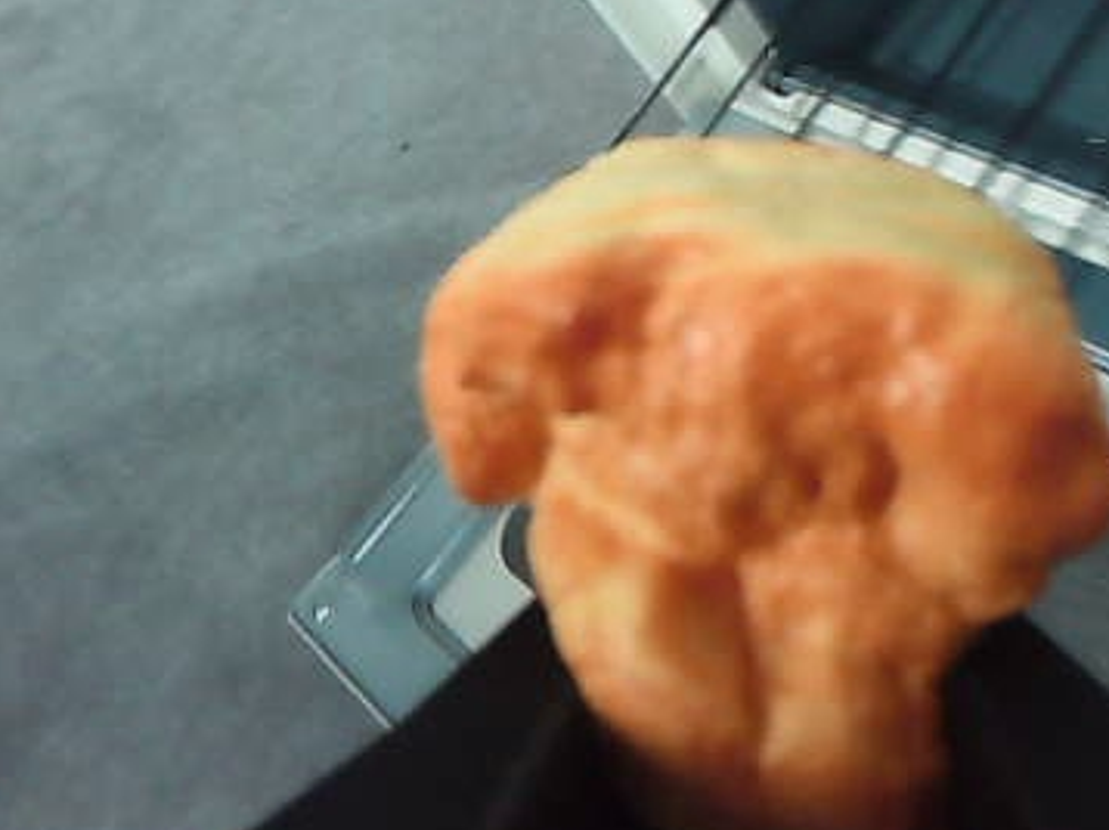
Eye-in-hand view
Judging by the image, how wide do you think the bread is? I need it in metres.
That'd be about 0.038 m.
